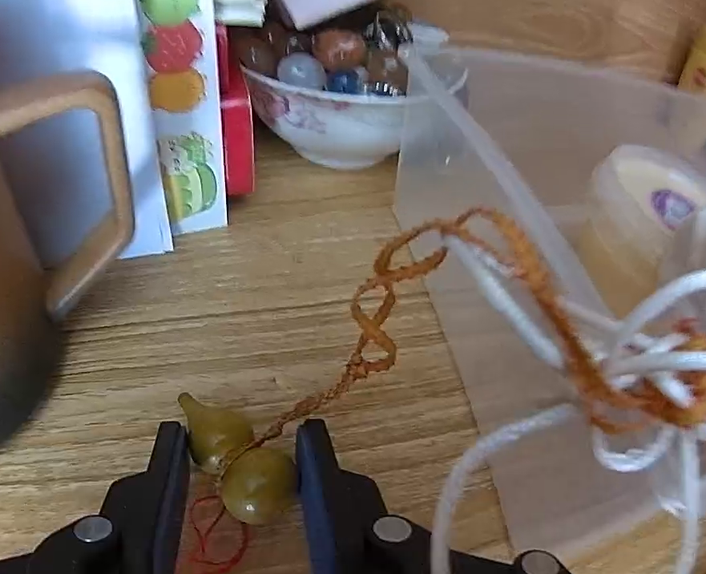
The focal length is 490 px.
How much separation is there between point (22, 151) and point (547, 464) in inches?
6.42

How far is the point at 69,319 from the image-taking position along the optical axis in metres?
0.153

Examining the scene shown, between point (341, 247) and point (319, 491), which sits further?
point (341, 247)

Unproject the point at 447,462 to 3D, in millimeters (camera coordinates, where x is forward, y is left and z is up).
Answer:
(141, -30, -52)

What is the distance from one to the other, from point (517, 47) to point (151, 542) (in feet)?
1.085

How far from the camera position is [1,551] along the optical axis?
9.7cm

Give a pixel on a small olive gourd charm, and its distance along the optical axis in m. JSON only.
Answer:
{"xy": [258, 488], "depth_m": 0.106}

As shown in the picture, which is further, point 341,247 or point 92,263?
point 341,247

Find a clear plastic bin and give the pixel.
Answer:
[449, 162]

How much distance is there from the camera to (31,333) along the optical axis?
0.117 m

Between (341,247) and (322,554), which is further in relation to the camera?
(341,247)

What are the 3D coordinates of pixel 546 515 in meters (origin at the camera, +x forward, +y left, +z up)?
(0.111, -0.053, -0.057)

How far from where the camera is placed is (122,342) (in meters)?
0.151

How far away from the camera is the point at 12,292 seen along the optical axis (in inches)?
4.13

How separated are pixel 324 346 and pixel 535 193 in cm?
14.0

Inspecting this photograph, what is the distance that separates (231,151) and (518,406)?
128mm

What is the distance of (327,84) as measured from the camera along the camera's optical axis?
0.574 ft

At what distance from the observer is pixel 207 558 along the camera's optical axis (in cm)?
11.1

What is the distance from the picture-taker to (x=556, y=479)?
0.107 m
